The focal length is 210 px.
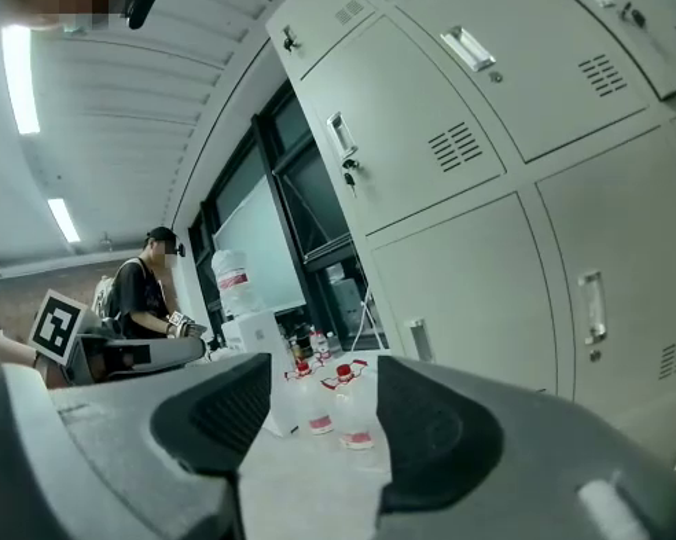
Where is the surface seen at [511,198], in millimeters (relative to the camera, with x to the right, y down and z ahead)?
(255, -98, 246)

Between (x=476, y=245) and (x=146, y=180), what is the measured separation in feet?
11.556

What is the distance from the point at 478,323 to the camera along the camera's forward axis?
0.308m

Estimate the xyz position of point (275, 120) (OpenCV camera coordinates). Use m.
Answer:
(-0.588, -1.447, 1.660)

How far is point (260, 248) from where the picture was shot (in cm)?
199.9

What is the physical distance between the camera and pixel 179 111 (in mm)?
1413

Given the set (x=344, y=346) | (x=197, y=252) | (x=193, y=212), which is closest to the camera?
(x=344, y=346)

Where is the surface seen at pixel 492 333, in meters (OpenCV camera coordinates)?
(0.251, 0.105, 0.296)

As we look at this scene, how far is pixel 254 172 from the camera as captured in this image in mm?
1933

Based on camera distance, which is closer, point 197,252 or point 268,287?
point 268,287

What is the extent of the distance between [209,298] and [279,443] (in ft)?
9.145

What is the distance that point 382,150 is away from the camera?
1.137 ft

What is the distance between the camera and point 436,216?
1.048 ft

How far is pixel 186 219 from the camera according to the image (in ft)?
9.741

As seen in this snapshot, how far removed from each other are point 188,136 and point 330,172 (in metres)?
2.548

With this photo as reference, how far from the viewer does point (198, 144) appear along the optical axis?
1780mm

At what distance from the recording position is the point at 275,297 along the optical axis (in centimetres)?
199.6

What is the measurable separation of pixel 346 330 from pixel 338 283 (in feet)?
1.284

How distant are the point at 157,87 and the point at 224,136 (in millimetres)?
834

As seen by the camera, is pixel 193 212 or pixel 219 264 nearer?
pixel 219 264

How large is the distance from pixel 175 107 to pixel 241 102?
2.465 feet

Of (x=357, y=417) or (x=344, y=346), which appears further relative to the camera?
(x=344, y=346)

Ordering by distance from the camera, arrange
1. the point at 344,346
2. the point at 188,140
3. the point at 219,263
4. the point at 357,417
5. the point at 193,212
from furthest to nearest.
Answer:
the point at 193,212
the point at 188,140
the point at 344,346
the point at 219,263
the point at 357,417
